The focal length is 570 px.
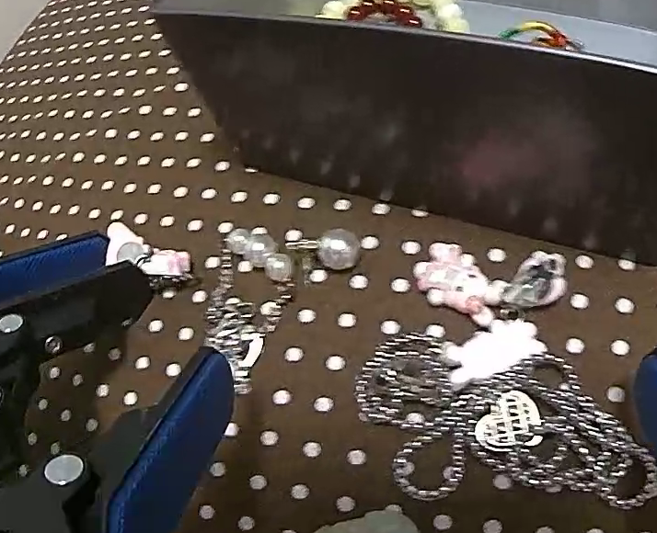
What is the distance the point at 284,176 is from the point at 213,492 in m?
0.10

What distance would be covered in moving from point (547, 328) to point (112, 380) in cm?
12.8

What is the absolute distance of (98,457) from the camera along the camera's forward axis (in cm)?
8.3

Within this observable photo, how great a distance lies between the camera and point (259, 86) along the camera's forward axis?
0.14 metres

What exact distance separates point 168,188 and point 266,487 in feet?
0.35

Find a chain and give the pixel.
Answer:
[508,431]

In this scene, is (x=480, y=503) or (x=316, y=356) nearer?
(x=480, y=503)

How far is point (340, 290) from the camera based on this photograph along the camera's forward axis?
157 mm

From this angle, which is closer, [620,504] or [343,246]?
[620,504]

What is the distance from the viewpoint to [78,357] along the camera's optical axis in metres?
0.17

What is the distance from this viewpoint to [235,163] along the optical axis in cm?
19.0

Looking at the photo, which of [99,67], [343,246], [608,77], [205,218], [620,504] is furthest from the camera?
[99,67]

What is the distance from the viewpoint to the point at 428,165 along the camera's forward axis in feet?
0.45

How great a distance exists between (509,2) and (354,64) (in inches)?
4.16

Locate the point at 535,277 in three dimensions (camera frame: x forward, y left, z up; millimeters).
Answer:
(134, -51, -3)

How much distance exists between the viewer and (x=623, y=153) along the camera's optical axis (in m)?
0.10

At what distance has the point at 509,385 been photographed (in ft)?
0.41

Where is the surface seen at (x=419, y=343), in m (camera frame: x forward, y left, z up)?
(0.143, -0.023, -0.020)
